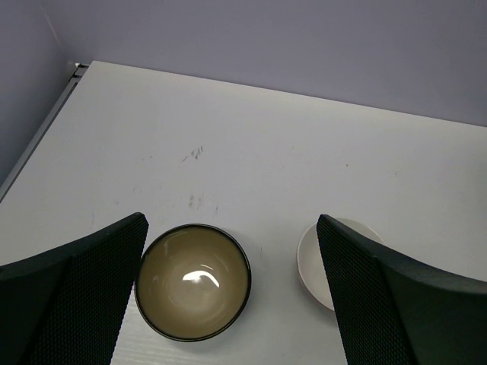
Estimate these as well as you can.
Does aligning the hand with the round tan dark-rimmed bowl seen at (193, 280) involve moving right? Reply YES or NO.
NO
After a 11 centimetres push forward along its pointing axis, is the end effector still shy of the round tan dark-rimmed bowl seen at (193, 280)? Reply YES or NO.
NO
